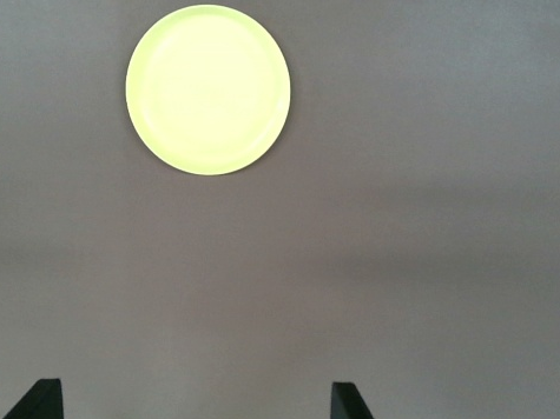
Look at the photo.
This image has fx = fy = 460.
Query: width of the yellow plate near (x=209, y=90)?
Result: 0.184 m
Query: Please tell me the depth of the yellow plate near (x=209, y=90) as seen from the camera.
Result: 0.524 m
